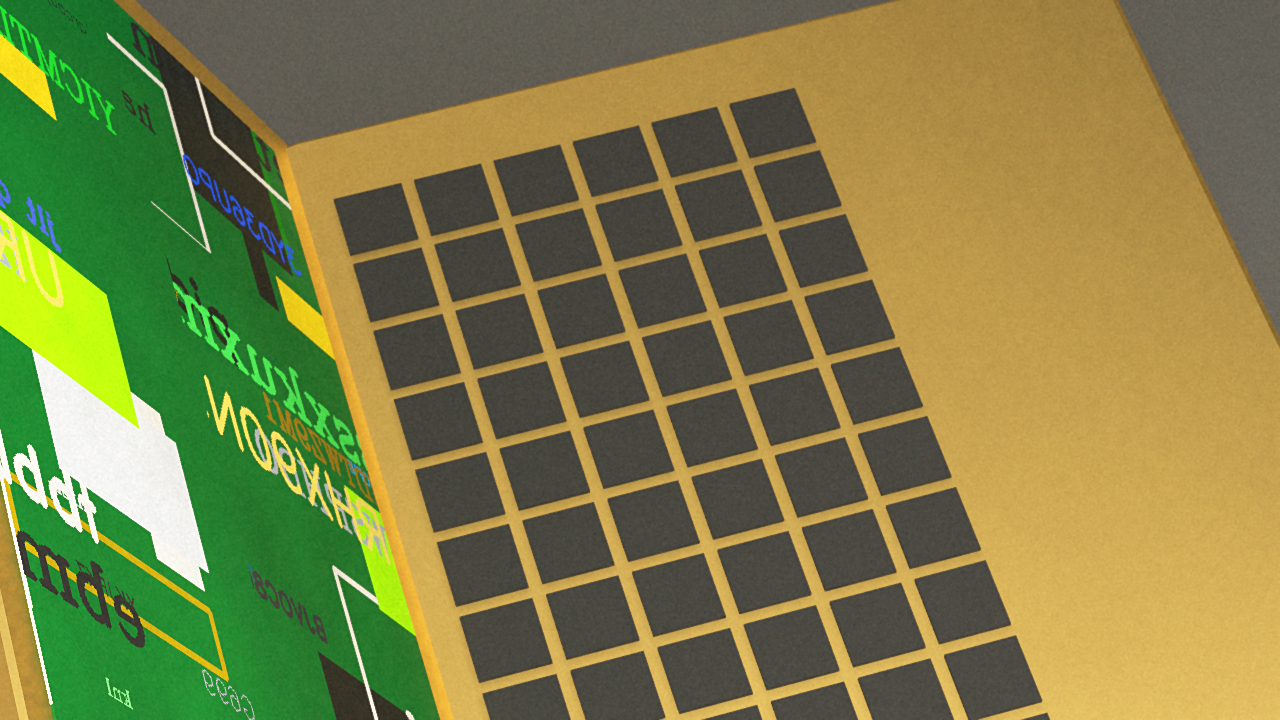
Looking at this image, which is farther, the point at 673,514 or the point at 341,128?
the point at 341,128

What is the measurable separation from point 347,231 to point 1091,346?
170 mm

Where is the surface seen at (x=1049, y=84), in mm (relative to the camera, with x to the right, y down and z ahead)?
(96, -65, 789)

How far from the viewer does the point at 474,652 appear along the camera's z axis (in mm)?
706

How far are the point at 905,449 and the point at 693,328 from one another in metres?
0.056

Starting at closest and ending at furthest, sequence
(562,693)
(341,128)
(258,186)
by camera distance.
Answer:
1. (562,693)
2. (258,186)
3. (341,128)

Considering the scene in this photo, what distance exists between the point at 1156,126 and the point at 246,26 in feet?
0.721

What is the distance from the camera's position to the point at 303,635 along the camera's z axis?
63.8cm

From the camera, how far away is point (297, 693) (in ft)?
2.035

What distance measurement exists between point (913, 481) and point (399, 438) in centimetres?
11.3

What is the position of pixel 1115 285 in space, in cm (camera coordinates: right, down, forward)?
(10.7, -1.7, 75.7)

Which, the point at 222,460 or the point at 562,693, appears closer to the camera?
the point at 222,460

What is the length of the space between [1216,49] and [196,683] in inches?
13.45

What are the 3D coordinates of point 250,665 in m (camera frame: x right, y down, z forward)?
(-0.070, 0.055, 0.605)

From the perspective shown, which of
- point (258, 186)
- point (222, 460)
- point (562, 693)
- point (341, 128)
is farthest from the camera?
point (341, 128)

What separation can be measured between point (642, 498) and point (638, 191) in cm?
8.3

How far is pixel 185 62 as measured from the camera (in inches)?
29.15

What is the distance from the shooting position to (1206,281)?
757mm

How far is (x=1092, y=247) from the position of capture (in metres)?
0.763

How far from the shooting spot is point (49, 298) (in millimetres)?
598

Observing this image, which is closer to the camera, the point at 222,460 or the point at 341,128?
the point at 222,460

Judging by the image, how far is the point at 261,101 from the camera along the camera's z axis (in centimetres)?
80.4

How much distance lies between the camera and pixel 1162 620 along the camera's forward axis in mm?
710
